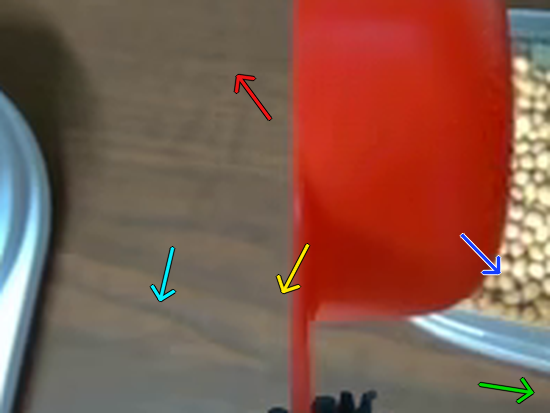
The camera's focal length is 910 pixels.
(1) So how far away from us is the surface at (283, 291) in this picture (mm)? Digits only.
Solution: 379
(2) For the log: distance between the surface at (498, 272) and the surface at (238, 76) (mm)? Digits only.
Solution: 149
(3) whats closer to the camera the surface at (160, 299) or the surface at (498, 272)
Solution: surface at (498, 272)
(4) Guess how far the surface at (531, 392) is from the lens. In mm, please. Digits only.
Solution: 357
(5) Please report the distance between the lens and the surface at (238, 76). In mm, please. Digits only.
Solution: 399
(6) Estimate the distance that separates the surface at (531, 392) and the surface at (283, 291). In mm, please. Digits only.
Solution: 107
